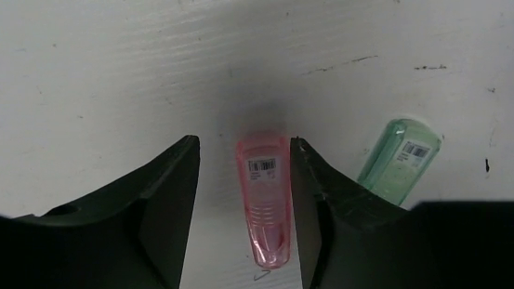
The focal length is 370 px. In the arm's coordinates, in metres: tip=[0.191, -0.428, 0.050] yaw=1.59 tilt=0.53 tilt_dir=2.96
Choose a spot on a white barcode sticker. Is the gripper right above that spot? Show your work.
White barcode sticker: pixel (263, 166)
Spot straight below the gripper: (238, 114)
Error right in the image ≈ 0.012 m
Error up in the image ≈ -0.023 m
Image right, in the arm's axes = (cos(yaw), sin(yaw)) = (cos(1.59), sin(1.59)) = (-0.019, 1.000)
Image up, in the arm's axes = (-sin(yaw), cos(yaw)) = (-1.000, -0.019)
Move = error right · image right + error up · image up = 0.012 · (-0.019, 1.000) + (-0.023) · (-1.000, -0.019) = (0.023, 0.012) m
New position = tip + move = (0.191, -0.428) + (0.023, 0.012) = (0.214, -0.416) m
Distance to move = √(0.023² + 0.012²) = 0.026 m
Lined up (within 0.02 m)? 0.026 ≥ 0.02, so no
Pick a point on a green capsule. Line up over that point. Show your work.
Green capsule: pixel (398, 161)
Spot straight below the gripper: (238, 114)
Error right in the image ≈ 0.079 m
Error up in the image ≈ -0.023 m
Image right, in the arm's axes = (cos(yaw), sin(yaw)) = (cos(1.59), sin(1.59)) = (-0.019, 1.000)
Image up, in the arm's axes = (-sin(yaw), cos(yaw)) = (-1.000, -0.019)
Move = error right · image right + error up · image up = 0.079 · (-0.019, 1.000) + (-0.023) · (-1.000, -0.019) = (0.021, 0.079) m
New position = tip + move = (0.191, -0.428) + (0.021, 0.079) = (0.212, -0.349) m
Distance to move = √(0.021² + 0.079²) = 0.082 m
Lined up to begin with (within 0.02 m)? 0.082 ≥ 0.02, so no
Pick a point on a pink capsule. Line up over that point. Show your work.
Pink capsule: pixel (263, 198)
Spot straight below the gripper: (238, 114)
Error right in the image ≈ 0.012 m
Error up in the image ≈ -0.042 m
Image right, in the arm's axes = (cos(yaw), sin(yaw)) = (cos(1.59), sin(1.59)) = (-0.019, 1.000)
Image up, in the arm's axes = (-sin(yaw), cos(yaw)) = (-1.000, -0.019)
Move = error right · image right + error up · image up = 0.012 · (-0.019, 1.000) + (-0.042) · (-1.000, -0.019) = (0.042, 0.013) m
New position = tip + move = (0.191, -0.428) + (0.042, 0.013) = (0.233, -0.415) m
Distance to move = √(0.042² + 0.013²) = 0.044 m
Lined up to begin with (within 0.02 m)? 0.044 ≥ 0.02, so no
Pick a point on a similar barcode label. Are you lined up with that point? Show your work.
Similar barcode label: pixel (416, 150)
Spot straight below the gripper: (238, 114)
Error right in the image ≈ 0.087 m
Error up in the image ≈ -0.017 m
Image right, in the arm's axes = (cos(yaw), sin(yaw)) = (cos(1.59), sin(1.59)) = (-0.019, 1.000)
Image up, in the arm's axes = (-sin(yaw), cos(yaw)) = (-1.000, -0.019)
Move = error right · image right + error up · image up = 0.087 · (-0.019, 1.000) + (-0.017) · (-1.000, -0.019) = (0.015, 0.087) m
New position = tip + move = (0.191, -0.428) + (0.015, 0.087) = (0.206, -0.341) m
Distance to move = √(0.015² + 0.087²) = 0.088 m
Lined up (within 0.02 m)? 0.088 ≥ 0.02, so no
